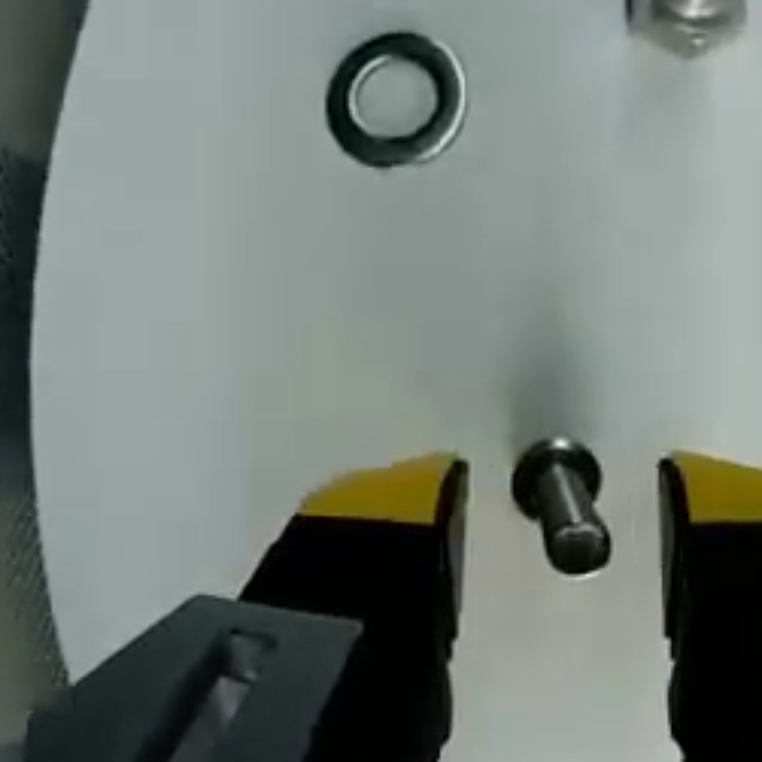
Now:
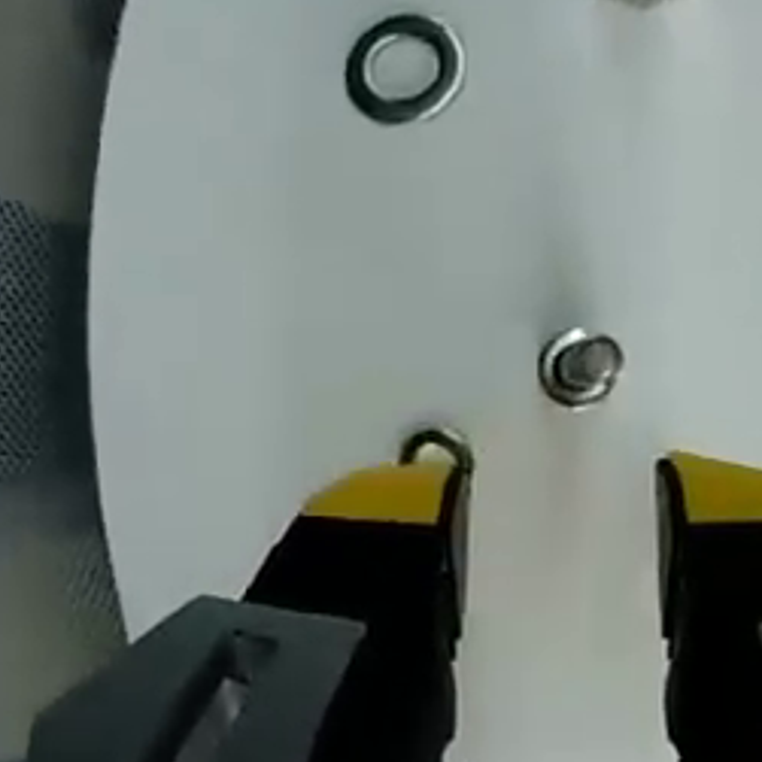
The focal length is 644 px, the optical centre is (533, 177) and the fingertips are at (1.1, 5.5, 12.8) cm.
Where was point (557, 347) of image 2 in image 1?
[550, 405]
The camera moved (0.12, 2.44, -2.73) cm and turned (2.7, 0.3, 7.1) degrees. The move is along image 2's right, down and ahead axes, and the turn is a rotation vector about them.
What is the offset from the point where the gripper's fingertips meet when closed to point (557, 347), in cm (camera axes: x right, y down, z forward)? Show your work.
Match in image 1: (550, 405)
Lens distortion: too large to triangulate
Depth ~ 16.6 cm
Right of the camera = (x - centre x) * depth / focal length = (557 - 533) * 16.6 / 644 = 0.6 cm
Down from the camera = (y - centre y) * depth / focal length = (347 - 177) * 16.6 / 644 = 4.4 cm
Offset = (right, down, depth) - fingertips = (0.6, 4.4, 16.6) - (1.1, 5.5, 12.8) = (-0.5, -1.1, 3.8) cm
Would closing now pinch that exact spot? no
